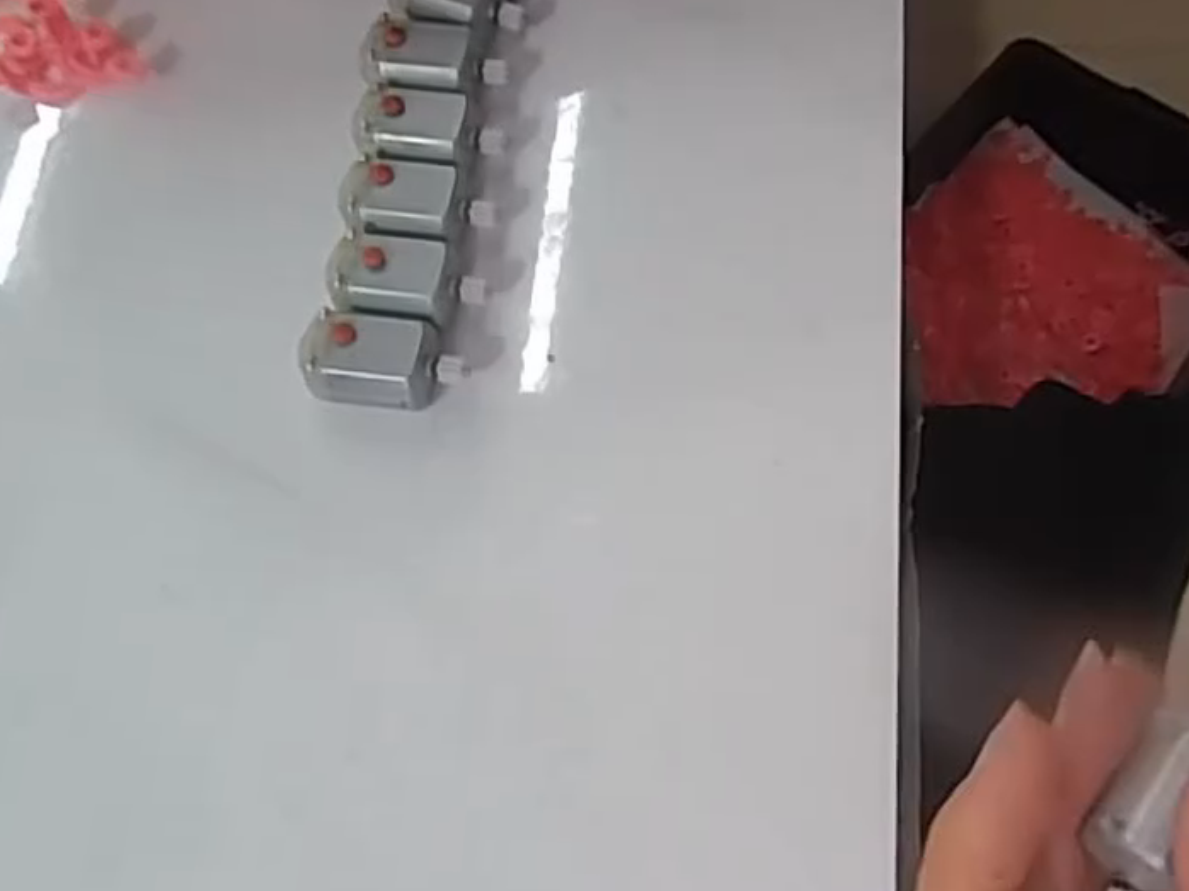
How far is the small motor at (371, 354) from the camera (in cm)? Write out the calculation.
Edge pixels: (299, 350), (444, 365)
True size: about 3.1 cm
Size in pixels = sqrt((444 - 299)^2 + (365 - 350)^2) = 146 px
Focal length: about 1110 px
Distance from the camera = focal length * true size / size in pixels = 1110 * 3.1 / 146 = 23.6 cm
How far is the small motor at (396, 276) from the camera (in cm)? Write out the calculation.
Edge pixels: (326, 265), (462, 289)
True size: about 3.0 cm
Size in pixels = sqrt((462 - 326)^2 + (289 - 265)^2) = 138 px
Distance from the camera = focal length * true size / size in pixels = 1110 * 3.0 / 138 = 24.1 cm
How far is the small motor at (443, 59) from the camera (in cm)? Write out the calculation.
Edge pixels: (364, 45), (505, 65)
True size: about 3.4 cm
Size in pixels = sqrt((505 - 364)^2 + (65 - 45)^2) = 142 px
Distance from the camera = focal length * true size / size in pixels = 1110 * 3.4 / 142 = 26.6 cm
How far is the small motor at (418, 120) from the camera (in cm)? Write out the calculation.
Edge pixels: (355, 118), (482, 131)
True size: about 3.0 cm
Size in pixels = sqrt((482 - 355)^2 + (131 - 118)^2) = 128 px
Distance from the camera = focal length * true size / size in pixels = 1110 * 3.0 / 128 = 26.0 cm
